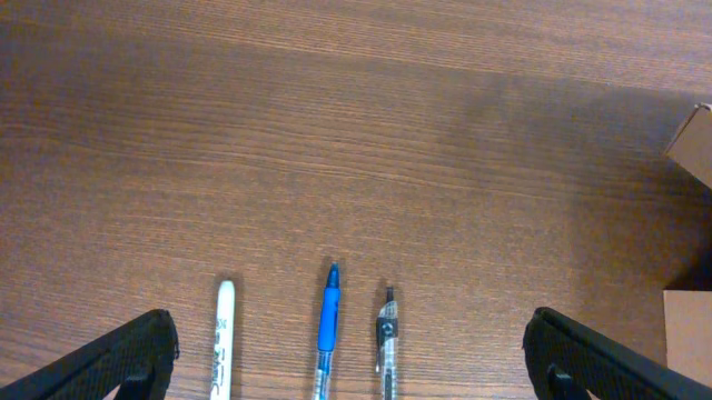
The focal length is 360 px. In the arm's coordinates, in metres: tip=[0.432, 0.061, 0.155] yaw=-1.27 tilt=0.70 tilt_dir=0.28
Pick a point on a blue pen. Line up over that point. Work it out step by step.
Blue pen: at (332, 292)
Going straight down, the gripper lands at: (350, 306)
Offset right in the picture ≈ -0.013 m
Offset up in the picture ≈ 0.009 m
Picture right, in the arm's axes = (cos(yaw), sin(yaw)) = (cos(-1.27), sin(-1.27)) = (0.296, -0.955)
Picture up, in the arm's axes = (-sin(yaw), cos(yaw)) = (0.955, 0.296)
Move = offset right · picture right + offset up · picture up = -0.013 · (0.296, -0.955) + 0.009 · (0.955, 0.296) = (0.005, 0.015) m
Target = tip + move = (0.432, 0.061) + (0.005, 0.015) = (0.437, 0.076) m
Distance to move = √(0.005² + 0.015²) = 0.016 m
Lined up before moving (within 0.02 m)? 0.016 < 0.02, so yes
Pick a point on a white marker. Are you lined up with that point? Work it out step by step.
White marker: at (226, 295)
Going straight down, the gripper lands at: (350, 306)
Offset right in the picture ≈ -0.085 m
Offset up in the picture ≈ 0.006 m
Picture right, in the arm's axes = (cos(yaw), sin(yaw)) = (cos(-1.27), sin(-1.27)) = (0.296, -0.955)
Picture up, in the arm's axes = (-sin(yaw), cos(yaw)) = (0.955, 0.296)
Move = offset right · picture right + offset up · picture up = -0.085 · (0.296, -0.955) + 0.006 · (0.955, 0.296) = (-0.019, 0.083) m
Target = tip + move = (0.432, 0.061) + (-0.019, 0.083) = (0.413, 0.144) m
Distance to move = √((-0.019)² + 0.083²) = 0.085 m
Lined up (within 0.02 m)? 0.085 ≥ 0.02, so no
